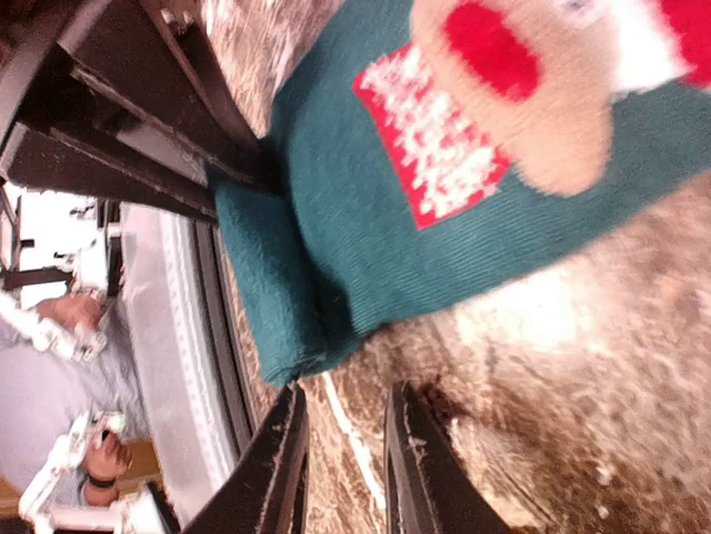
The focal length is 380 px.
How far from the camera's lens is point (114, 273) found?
0.741 meters

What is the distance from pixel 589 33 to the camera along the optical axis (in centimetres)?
4.5

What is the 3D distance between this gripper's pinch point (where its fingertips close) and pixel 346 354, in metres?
0.020

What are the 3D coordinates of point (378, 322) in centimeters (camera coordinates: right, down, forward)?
(0.8, 1.2, 8.7)

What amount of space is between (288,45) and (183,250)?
15.5 cm

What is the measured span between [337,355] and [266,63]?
11.7 cm

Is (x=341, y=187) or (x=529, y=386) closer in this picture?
(x=529, y=386)

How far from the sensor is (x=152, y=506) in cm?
70.8

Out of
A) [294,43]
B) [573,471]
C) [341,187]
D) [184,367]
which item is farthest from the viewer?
[184,367]

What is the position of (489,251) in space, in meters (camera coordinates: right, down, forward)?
(0.026, -0.003, 0.065)

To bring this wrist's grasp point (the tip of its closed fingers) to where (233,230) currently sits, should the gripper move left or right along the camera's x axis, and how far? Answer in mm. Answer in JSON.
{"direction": "left", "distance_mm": 32}

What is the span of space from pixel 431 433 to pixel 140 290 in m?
0.448

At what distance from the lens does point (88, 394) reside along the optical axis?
79.5 cm

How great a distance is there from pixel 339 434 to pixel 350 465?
0.011 meters

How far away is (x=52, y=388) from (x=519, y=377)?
1.097 m

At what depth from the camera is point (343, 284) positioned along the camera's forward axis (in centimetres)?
9.3

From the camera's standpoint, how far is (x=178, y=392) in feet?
0.961

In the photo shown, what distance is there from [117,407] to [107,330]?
0.203m

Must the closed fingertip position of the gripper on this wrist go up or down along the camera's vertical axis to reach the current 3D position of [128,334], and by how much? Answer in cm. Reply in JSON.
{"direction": "down", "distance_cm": 14.4}

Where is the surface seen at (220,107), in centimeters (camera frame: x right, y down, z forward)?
(-3.8, -5.0, 10.6)

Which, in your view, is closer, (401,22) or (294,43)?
(401,22)

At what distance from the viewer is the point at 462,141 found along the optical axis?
2.59 inches

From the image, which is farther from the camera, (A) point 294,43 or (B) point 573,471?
(A) point 294,43

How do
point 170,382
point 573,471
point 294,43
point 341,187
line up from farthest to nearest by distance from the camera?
point 170,382, point 294,43, point 341,187, point 573,471

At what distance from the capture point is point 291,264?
0.099m

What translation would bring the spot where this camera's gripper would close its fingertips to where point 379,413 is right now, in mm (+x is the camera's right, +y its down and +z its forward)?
(8, 10, 19)

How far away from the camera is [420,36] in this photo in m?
0.069
